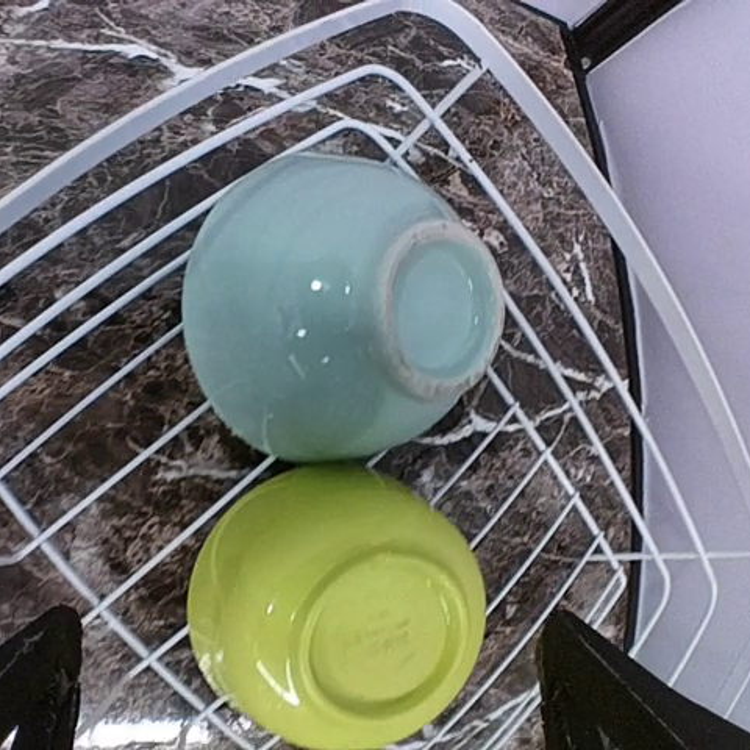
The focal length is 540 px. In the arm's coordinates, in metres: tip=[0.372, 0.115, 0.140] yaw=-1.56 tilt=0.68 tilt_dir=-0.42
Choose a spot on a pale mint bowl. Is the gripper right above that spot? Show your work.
Pale mint bowl: pixel (342, 303)
Going straight down, the gripper lands at: (244, 580)
Error right in the picture ≈ 0.021 m
Error up in the picture ≈ 0.079 m
Picture right, in the arm's axes = (cos(yaw), sin(yaw)) = (cos(-1.56), sin(-1.56)) = (0.011, -1.000)
Picture up, in the arm's axes = (-sin(yaw), cos(yaw)) = (1.000, 0.011)
Move = error right · picture right + error up · picture up = 0.021 · (0.011, -1.000) + 0.079 · (1.000, 0.011) = (0.079, -0.020) m
Target = tip + move = (0.372, 0.115) + (0.079, -0.020) = (0.451, 0.095) m
Distance to move = √(0.079² + (-0.020)²) = 0.081 m
Lined up (within 0.02 m)? 0.081 ≥ 0.02, so no
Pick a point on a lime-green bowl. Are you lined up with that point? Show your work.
Lime-green bowl: pixel (339, 597)
Going straight down, the gripper lands at: (244, 580)
Error right in the picture ≈ 0.027 m
Error up in the picture ≈ -0.004 m
Picture right, in the arm's axes = (cos(yaw), sin(yaw)) = (cos(-1.56), sin(-1.56)) = (0.011, -1.000)
Picture up, in the arm's axes = (-sin(yaw), cos(yaw)) = (1.000, 0.011)
Move = error right · picture right + error up · picture up = 0.027 · (0.011, -1.000) + (-0.004) · (1.000, 0.011) = (-0.004, -0.027) m
Target = tip + move = (0.372, 0.115) + (-0.004, -0.027) = (0.368, 0.088) m
Distance to move = √((-0.004)² + (-0.027)²) = 0.027 m
Lined up (within 0.02 m)? 0.027 ≥ 0.02, so no
